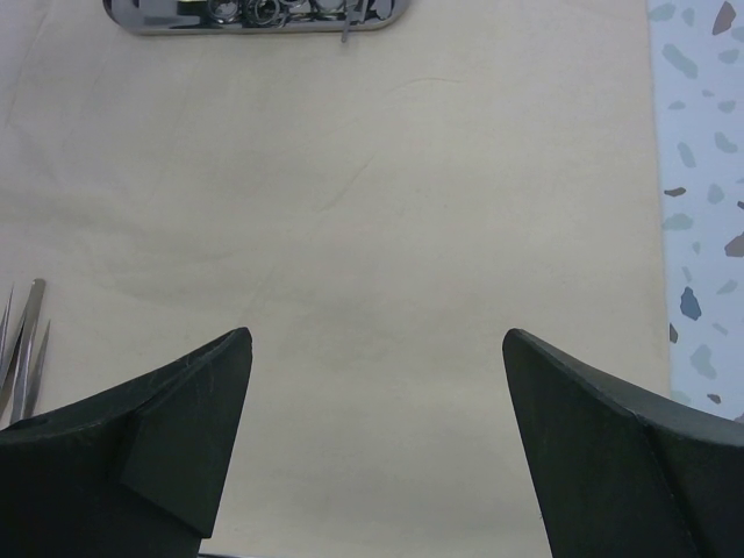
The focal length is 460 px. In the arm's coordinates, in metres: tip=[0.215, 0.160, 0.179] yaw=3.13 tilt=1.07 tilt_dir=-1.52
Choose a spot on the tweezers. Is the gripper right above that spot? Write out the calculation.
Tweezers: pixel (16, 369)
Where the gripper would land: (406, 359)
Offset right in the picture: about -0.284 m
Offset up in the picture: about -0.007 m
Picture right, in the arm's axes = (cos(yaw), sin(yaw)) = (cos(3.13), sin(3.13)) = (-1.000, 0.012)
Picture up, in the arm's axes = (-sin(yaw), cos(yaw)) = (-0.012, -1.000)
Move = offset right * picture right + offset up * picture up = -0.284 * (-1.000, 0.012) + (-0.007) * (-0.012, -1.000) = (0.284, 0.004) m
Goal = tip + move = (0.215, 0.160) + (0.284, 0.004) = (0.499, 0.164) m
Length of the move = sqrt(0.284^2 + 0.004^2) = 0.284 m
Lined up (within 0.02 m)? 0.284 >= 0.02, so no
